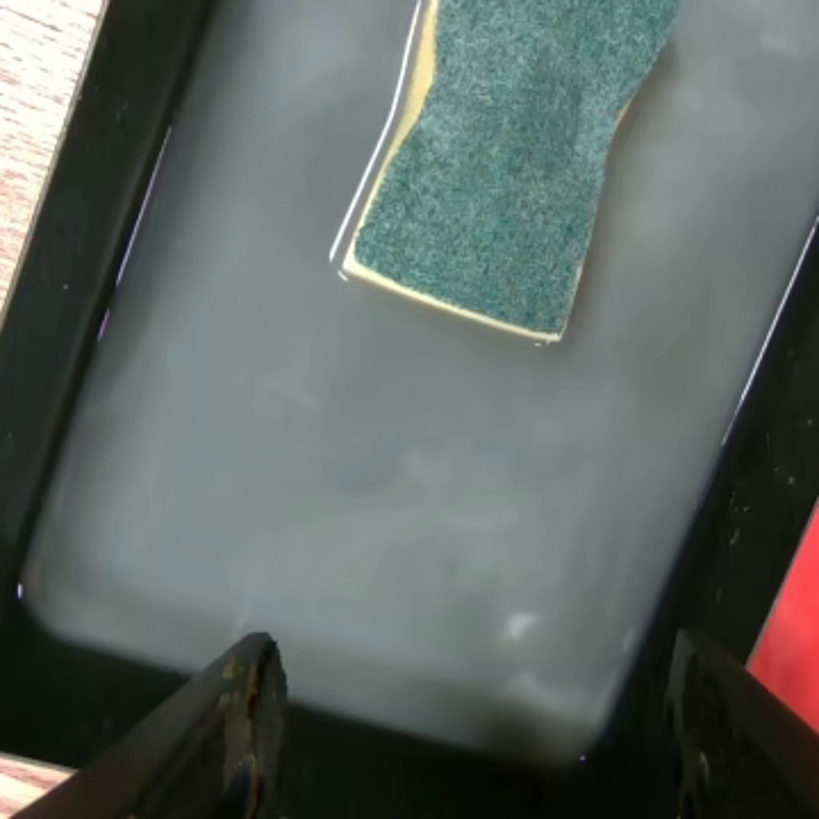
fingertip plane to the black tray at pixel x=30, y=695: 0.056 m
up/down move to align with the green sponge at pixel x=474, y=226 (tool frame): 0.036 m up
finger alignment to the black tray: 0.106 m left / 0.065 m down
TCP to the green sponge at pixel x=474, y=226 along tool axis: 0.100 m
